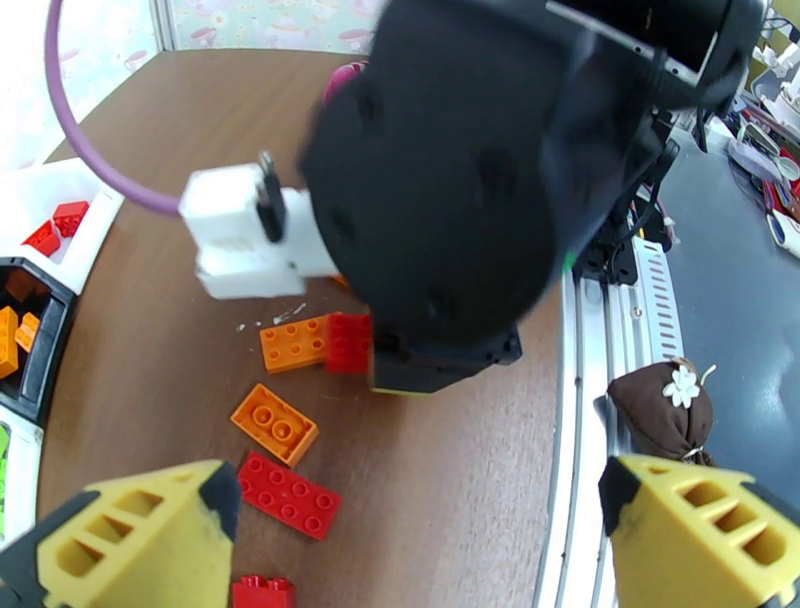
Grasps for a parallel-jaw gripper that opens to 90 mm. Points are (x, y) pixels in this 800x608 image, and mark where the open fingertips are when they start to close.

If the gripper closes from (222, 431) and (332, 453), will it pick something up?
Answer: Yes

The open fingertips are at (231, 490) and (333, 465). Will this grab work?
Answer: Yes

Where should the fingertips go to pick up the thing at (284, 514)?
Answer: [[234, 463], [327, 460]]

